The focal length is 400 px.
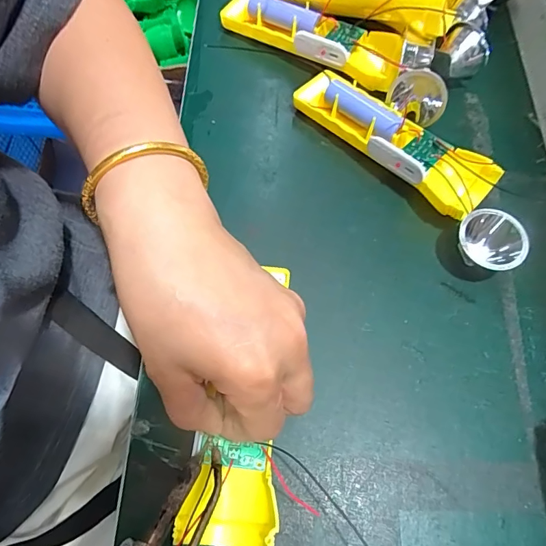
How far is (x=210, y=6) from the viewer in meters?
0.41

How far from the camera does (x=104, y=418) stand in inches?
11.44

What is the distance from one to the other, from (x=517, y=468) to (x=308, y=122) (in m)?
0.29

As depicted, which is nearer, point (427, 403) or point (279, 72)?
point (427, 403)

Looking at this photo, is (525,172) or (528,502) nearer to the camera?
(528,502)

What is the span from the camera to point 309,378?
186 millimetres

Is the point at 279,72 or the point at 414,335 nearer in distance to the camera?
the point at 414,335

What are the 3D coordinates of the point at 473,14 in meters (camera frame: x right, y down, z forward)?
(0.170, -0.218, 0.369)

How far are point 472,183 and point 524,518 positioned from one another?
218 millimetres

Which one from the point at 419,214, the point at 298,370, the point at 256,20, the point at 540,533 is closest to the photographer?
the point at 298,370

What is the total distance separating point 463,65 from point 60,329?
15.07 inches

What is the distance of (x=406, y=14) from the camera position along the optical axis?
0.33 metres

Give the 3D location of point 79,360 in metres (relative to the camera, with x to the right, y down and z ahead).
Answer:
(-0.147, 0.066, 0.294)

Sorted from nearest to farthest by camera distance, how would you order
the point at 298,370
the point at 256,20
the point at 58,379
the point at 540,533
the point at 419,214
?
the point at 298,370 → the point at 540,533 → the point at 58,379 → the point at 419,214 → the point at 256,20

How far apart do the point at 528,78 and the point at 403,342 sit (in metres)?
0.29

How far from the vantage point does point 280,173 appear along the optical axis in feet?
1.08

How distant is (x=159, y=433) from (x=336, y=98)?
0.27 meters

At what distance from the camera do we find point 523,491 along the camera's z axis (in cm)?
23.1

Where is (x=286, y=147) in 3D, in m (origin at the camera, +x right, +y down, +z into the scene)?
(0.010, -0.101, 0.341)

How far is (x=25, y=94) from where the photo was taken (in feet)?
0.76

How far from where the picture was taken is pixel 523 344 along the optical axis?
27.2cm

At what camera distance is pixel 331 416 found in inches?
9.63

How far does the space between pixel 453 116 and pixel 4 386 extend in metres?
0.39
